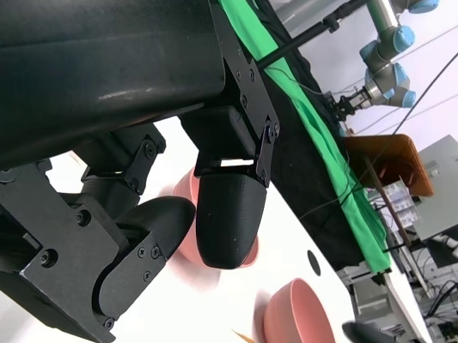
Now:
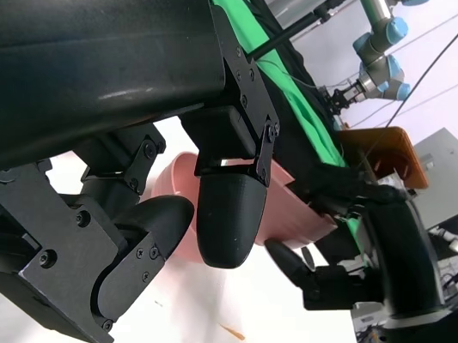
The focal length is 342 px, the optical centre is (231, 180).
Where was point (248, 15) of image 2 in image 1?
[256, 21]
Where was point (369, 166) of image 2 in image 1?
[374, 173]
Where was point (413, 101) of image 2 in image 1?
[419, 109]
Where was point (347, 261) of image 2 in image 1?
[351, 267]
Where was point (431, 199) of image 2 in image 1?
[436, 206]
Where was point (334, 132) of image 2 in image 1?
[340, 138]
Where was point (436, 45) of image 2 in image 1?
[442, 53]
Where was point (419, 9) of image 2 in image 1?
[426, 16]
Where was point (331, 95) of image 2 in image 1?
[337, 101]
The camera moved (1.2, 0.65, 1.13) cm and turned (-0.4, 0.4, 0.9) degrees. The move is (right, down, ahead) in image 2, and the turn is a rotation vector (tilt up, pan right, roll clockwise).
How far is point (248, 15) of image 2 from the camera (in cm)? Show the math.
Match in image 1: (256, 21)
Lens distortion: small
With the camera's turn undone = (256, 21) rotated by (0.4, -0.4, -0.9) degrees = (251, 18)
Parallax in x = 251 − 248 = 3 px, too small to triangulate
Depth ≈ 90.0 cm
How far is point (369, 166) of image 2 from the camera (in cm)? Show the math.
Match in image 1: (374, 173)
Lens distortion: small
With the camera's turn undone = (374, 173) rotated by (0.4, -0.4, -0.9) degrees = (371, 168)
Parallax in x = 371 − 369 = 2 px, too small to triangulate
Depth ≈ 118.1 cm
